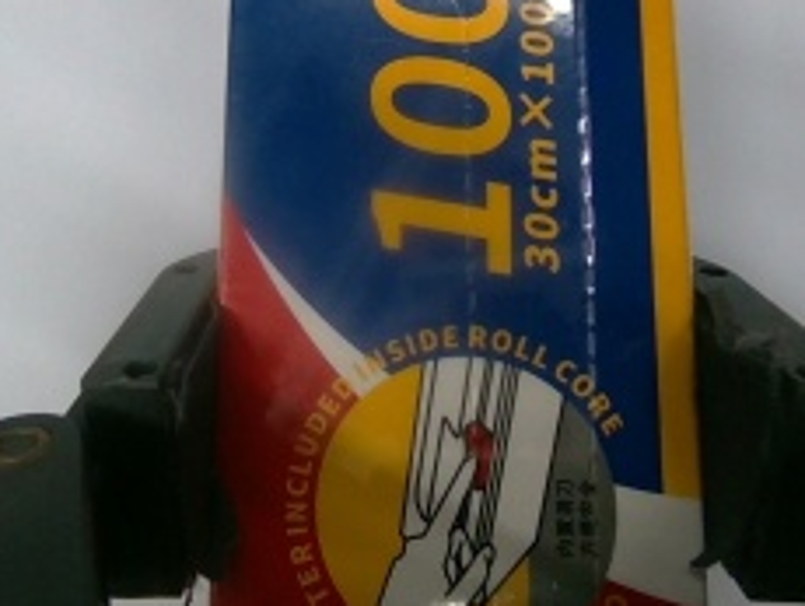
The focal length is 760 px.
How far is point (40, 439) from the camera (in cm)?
6.8
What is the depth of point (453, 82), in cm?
8.9
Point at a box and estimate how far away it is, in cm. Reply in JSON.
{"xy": [460, 464], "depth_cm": 8.1}
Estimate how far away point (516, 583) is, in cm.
7.9
